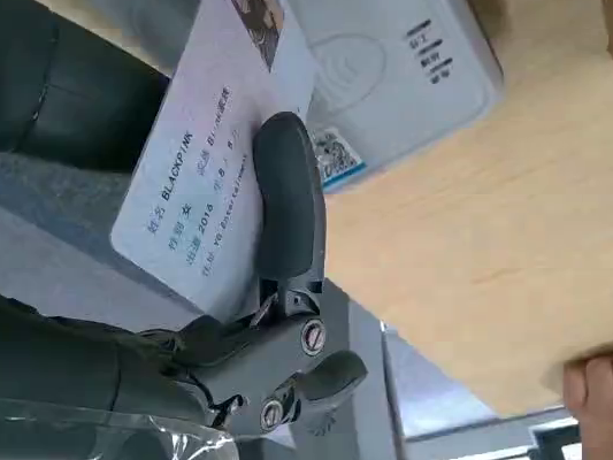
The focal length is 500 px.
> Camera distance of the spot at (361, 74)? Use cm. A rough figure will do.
16 centimeters or so.
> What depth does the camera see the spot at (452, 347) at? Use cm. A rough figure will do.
Around 40 centimeters.
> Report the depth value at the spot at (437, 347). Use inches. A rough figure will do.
About 16 inches from the camera.
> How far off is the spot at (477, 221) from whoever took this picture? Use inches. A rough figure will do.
I'd say 11 inches.
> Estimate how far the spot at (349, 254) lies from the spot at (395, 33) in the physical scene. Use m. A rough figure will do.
Around 0.16 meters, point to point.
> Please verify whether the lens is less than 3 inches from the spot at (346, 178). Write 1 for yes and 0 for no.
0
